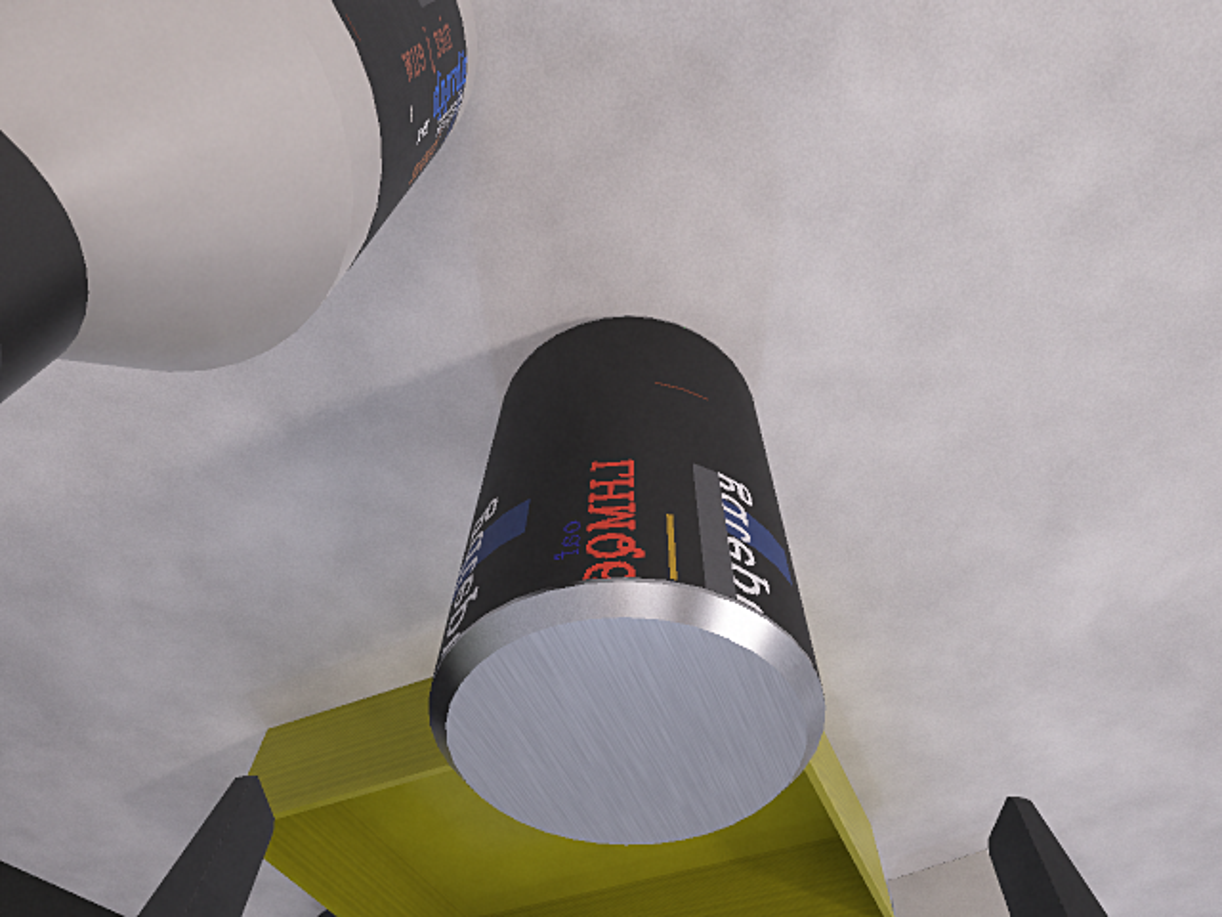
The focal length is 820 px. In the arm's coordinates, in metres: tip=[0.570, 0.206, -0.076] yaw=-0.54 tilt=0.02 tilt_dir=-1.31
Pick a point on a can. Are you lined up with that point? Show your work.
Can: pixel (627, 598)
Going straight down, the gripper lands at: (627, 683)
Error right in the picture ≈ 0.000 m
Error up in the picture ≈ 0.017 m
Picture right, in the arm's axes = (cos(yaw), sin(yaw)) = (cos(-0.54), sin(-0.54)) = (0.858, -0.514)
Picture up, in the arm's axes = (-sin(yaw), cos(yaw)) = (0.514, 0.858)
Move = error right · picture right + error up · picture up = 0.000 · (0.858, -0.514) + 0.017 · (0.514, 0.858) = (0.009, 0.015) m
New position = tip + move = (0.570, 0.206) + (0.009, 0.015) = (0.579, 0.221) m
Distance to move = √(0.009² + 0.015²) = 0.017 m
Lined up (within 0.02 m)? 0.017 < 0.02, so yes
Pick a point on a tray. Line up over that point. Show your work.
Tray: pixel (526, 868)
Going straight down, the gripper lands at: (627, 683)
Error right in the picture ≈ -0.044 m
Error up in the picture ≈ -0.255 m
Picture right, in the arm's axes = (cos(yaw), sin(yaw)) = (cos(-0.54), sin(-0.54)) = (0.858, -0.514)
Picture up, in the arm's axes = (-sin(yaw), cos(yaw)) = (0.514, 0.858)
Move = error right · picture right + error up · picture up = -0.044 · (0.858, -0.514) + (-0.255) · (0.514, 0.858) = (-0.169, -0.196) m
New position = tip + move = (0.570, 0.206) + (-0.169, -0.196) = (0.401, 0.010) m
Distance to move = √((-0.169)² + (-0.196)²) = 0.259 m
Lined up before the move (within 0.02 m)? 0.259 ≥ 0.02, so no
